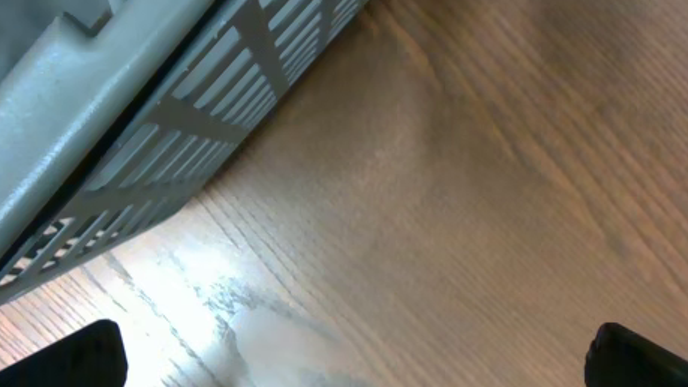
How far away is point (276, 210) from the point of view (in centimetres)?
35.1

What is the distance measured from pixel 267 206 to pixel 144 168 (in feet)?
0.598

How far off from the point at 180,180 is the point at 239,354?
0.169 metres

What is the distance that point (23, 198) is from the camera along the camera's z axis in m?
0.073

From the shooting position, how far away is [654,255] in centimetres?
34.8

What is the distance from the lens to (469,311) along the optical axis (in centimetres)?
35.0

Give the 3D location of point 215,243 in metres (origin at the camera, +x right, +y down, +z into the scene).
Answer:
(-0.092, 0.036, 0.351)

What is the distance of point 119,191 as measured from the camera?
16.7 centimetres

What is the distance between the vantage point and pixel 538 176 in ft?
1.145

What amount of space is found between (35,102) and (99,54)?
12mm

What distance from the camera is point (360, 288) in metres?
0.351

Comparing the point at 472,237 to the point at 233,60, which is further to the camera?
the point at 472,237

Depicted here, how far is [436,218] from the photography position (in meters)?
0.350

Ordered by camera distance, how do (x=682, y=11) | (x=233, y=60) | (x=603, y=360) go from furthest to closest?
1. (x=682, y=11)
2. (x=233, y=60)
3. (x=603, y=360)

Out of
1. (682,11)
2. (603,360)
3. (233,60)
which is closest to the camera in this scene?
(603,360)

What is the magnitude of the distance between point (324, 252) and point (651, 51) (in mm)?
281

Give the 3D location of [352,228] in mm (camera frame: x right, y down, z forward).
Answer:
(7, 25, 351)

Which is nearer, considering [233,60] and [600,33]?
[233,60]

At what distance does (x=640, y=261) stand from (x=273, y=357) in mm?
274

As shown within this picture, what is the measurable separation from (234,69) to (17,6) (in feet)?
0.828

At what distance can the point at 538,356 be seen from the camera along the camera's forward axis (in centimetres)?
34.9

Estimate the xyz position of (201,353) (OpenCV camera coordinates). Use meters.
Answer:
(-0.102, 0.114, 0.352)
